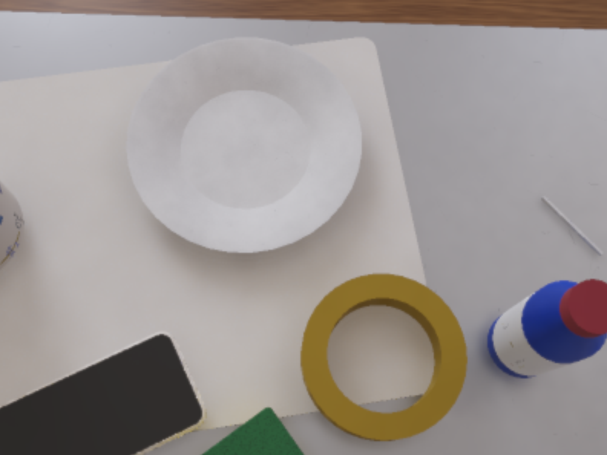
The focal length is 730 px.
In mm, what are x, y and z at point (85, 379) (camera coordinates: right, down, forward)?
(-146, 101, 486)

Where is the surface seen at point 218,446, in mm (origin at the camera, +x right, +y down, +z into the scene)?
(-52, 135, 446)

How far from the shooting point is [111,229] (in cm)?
52.8

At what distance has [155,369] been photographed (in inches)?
19.27

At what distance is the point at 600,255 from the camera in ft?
1.746

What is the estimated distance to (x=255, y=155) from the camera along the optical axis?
0.544 m

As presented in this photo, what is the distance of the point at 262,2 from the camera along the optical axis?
1377 mm

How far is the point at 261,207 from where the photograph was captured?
531mm

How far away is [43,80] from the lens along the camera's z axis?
563mm

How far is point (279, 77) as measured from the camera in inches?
21.98

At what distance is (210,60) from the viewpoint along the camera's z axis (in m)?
0.556

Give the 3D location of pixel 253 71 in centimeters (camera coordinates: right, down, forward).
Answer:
(-3.8, -11.9, 55.9)
